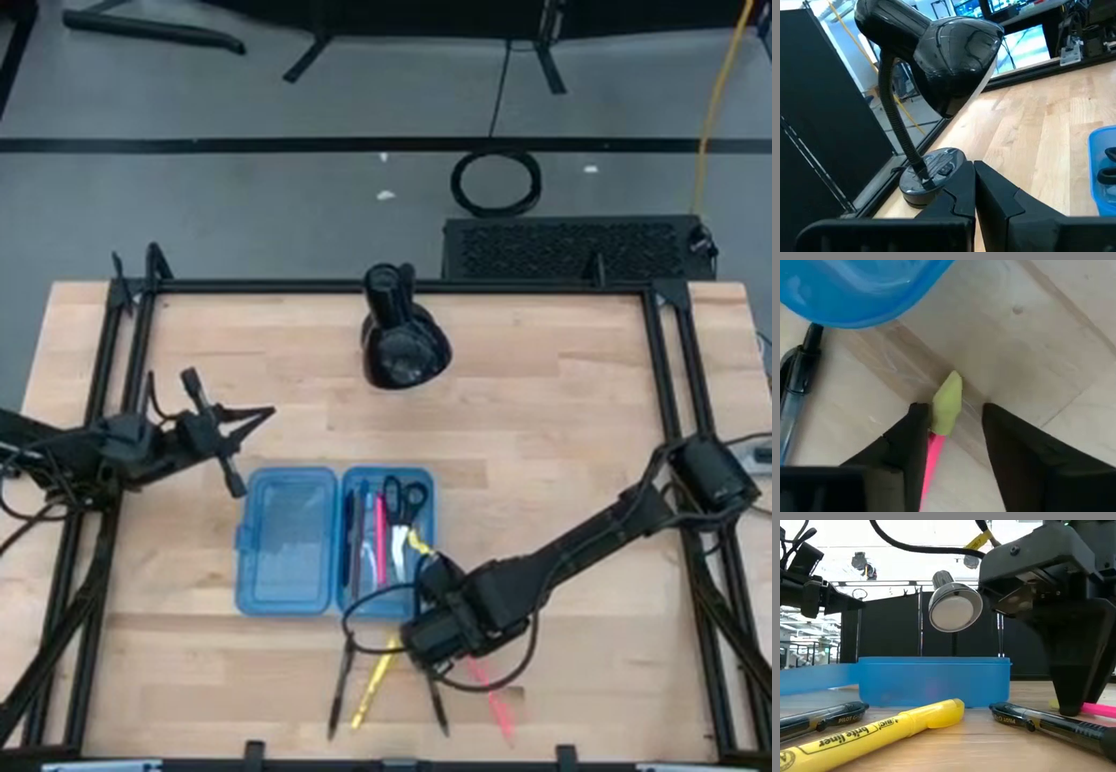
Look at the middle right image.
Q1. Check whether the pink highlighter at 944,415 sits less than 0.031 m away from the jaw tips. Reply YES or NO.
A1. YES

